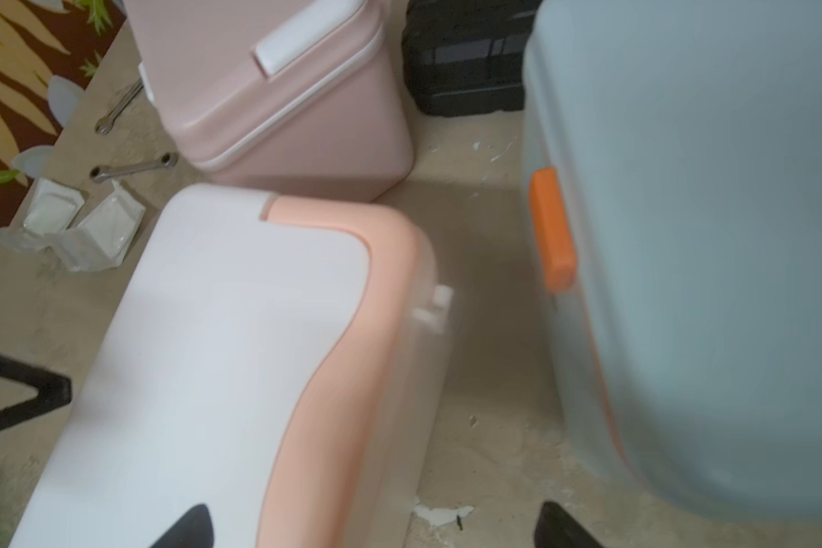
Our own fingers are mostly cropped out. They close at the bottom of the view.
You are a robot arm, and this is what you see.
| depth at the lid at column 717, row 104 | 5.2in |
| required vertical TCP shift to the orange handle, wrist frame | 1.6in up |
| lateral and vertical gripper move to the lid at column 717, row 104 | 4.8in to the right, 3.5in up |
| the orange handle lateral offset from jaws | 2.9in to the right |
